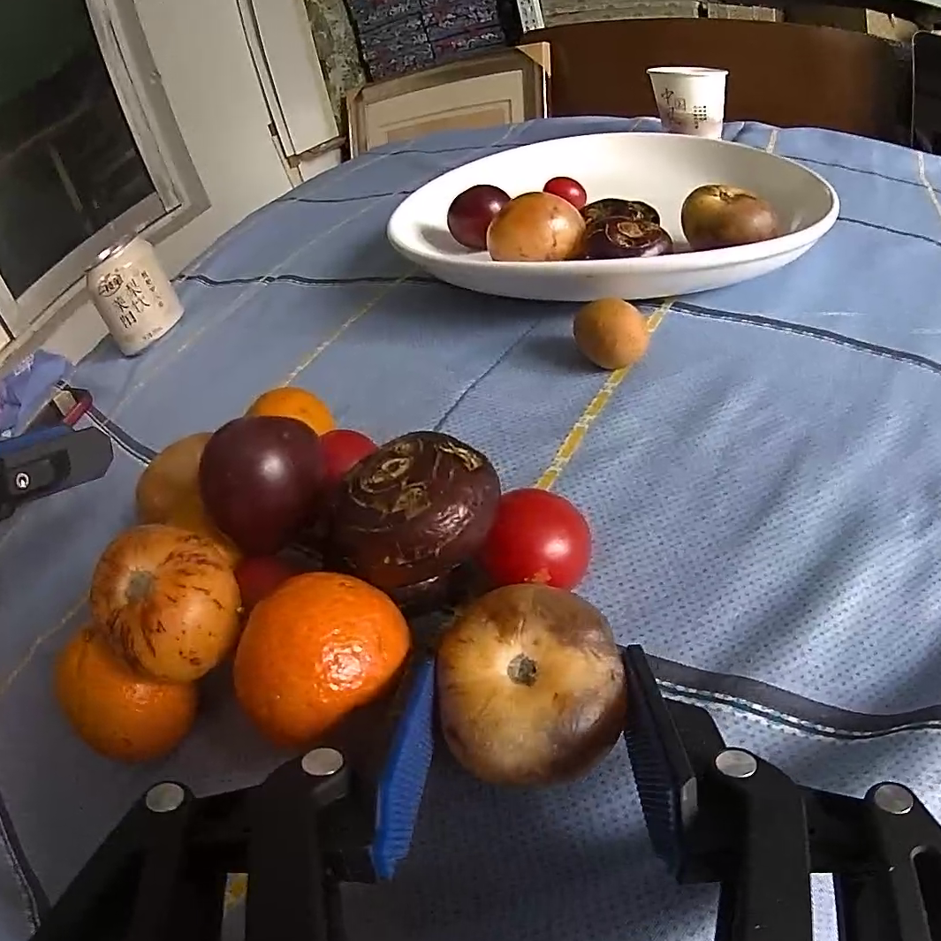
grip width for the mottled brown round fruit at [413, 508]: 1.6 inches
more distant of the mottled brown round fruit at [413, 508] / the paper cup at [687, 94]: the paper cup
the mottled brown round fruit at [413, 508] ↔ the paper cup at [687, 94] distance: 18.3 inches
